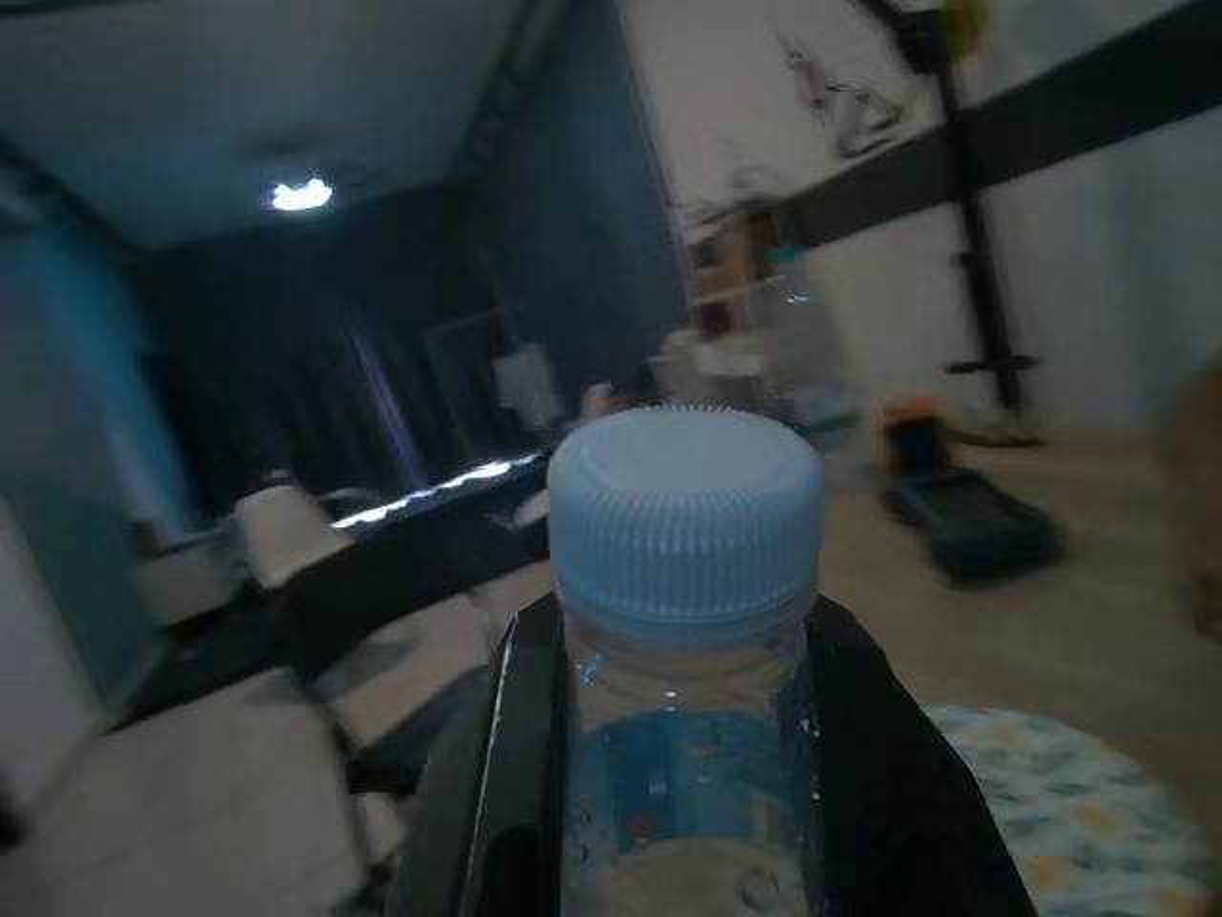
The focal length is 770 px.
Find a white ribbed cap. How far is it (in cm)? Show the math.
Pixel: (684, 507)
Opposite edges: (550, 525), (821, 525)
Apparent span = 821 − 550 = 271 px
Actual span ≈ 2.6 cm
Depth = focal length × actual span / apparent span = 770 × 2.6 / 271 = 7.4 cm
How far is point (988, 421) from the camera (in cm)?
67.2
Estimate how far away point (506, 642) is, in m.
0.081
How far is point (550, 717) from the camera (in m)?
0.072
